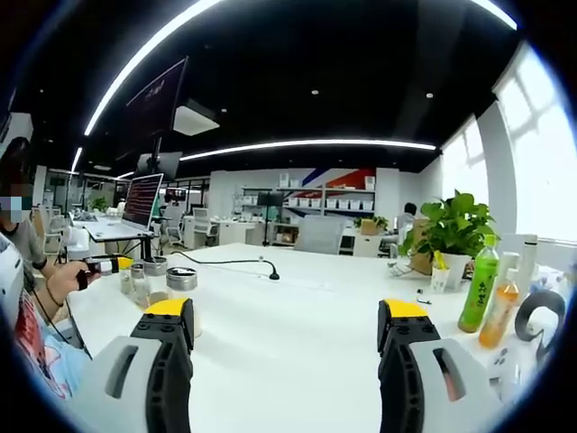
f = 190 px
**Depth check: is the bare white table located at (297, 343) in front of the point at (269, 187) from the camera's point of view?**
yes

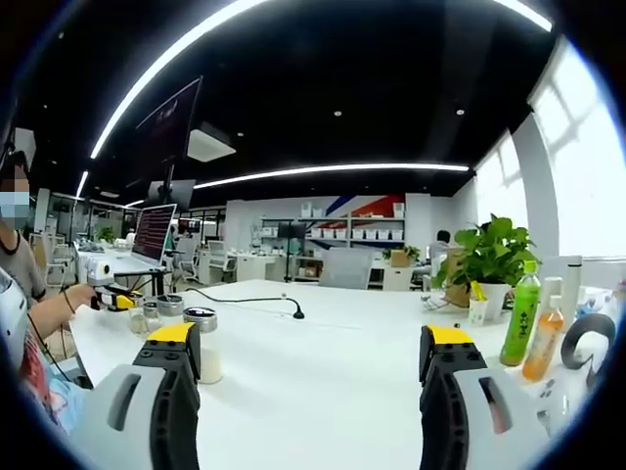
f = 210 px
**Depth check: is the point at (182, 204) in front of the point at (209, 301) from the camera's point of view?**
no

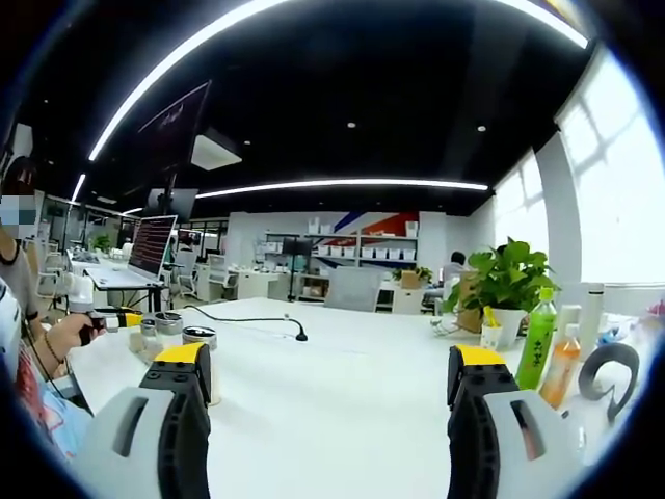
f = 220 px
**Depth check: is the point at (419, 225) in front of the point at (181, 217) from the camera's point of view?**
no

